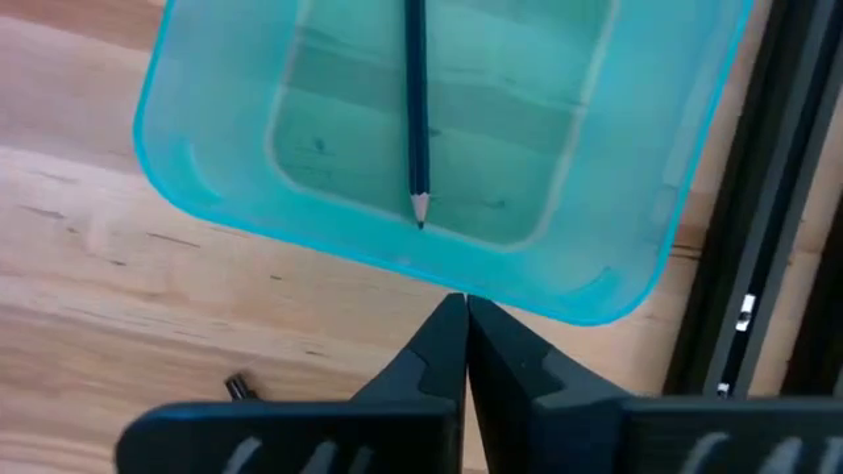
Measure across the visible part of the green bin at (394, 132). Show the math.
Real size ≈ 21.8 cm
Edges: (140, 163), (697, 163)
Size in the image = 697 − 140 = 557 px
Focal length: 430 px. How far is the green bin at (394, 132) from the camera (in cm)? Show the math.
Distance from the camera = focal length × real size / size in the image = 430 × 21.8 / 557 = 16.8 cm
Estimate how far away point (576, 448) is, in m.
0.045
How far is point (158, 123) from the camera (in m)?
0.155
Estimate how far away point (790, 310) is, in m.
0.187
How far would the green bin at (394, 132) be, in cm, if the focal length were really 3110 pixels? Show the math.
Distance from the camera = focal length × real size / size in the image = 3110 × 21.8 / 557 = 121.7 cm
